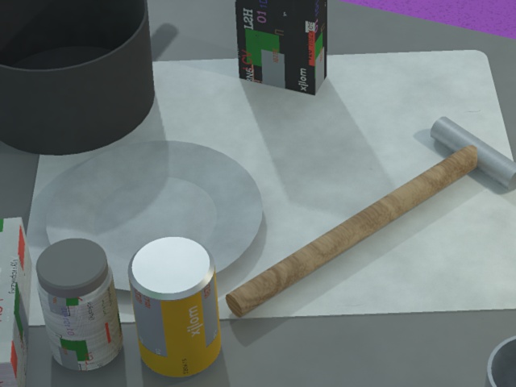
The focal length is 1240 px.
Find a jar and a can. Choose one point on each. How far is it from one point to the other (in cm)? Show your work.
Jar: pixel (79, 304), depth ≈ 104.4 cm
Can: pixel (175, 305), depth ≈ 103.1 cm
Difference in the image plane ≈ 8.2 cm
Depth difference = 104.4 - 103.1 = 1.3 cm
Straight-line distance = √(difference in the image plane² + depth difference²) = √(8.2² + 1.3²) = 8.3 cm
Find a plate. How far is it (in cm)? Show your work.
Position in the image: (157, 202)
Opposite edges: (48, 234), (259, 191)
Size in pixels = √((259 - 48)² + (234 - 191)²) = 215 px
Actual size ≈ 21.5 cm
Distance = focal length · actual size / size in pixels = 1240 · 21.5 / 215 = 124.0 cm
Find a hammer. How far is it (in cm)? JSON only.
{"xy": [379, 214], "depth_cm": 121.1}
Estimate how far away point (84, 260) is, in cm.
105.5
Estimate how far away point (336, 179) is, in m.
1.284
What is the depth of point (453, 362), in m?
1.105
